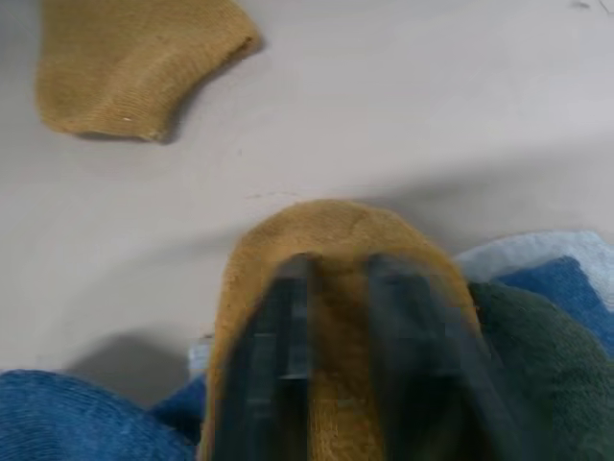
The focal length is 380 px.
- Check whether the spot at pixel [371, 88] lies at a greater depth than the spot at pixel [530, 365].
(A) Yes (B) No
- A
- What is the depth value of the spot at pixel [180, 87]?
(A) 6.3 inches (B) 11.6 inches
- A
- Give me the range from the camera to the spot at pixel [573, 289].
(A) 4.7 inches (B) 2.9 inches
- A
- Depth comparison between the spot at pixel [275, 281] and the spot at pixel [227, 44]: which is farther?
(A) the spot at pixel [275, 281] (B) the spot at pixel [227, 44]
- B
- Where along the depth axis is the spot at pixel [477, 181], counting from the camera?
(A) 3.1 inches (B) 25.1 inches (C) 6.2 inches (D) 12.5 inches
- C
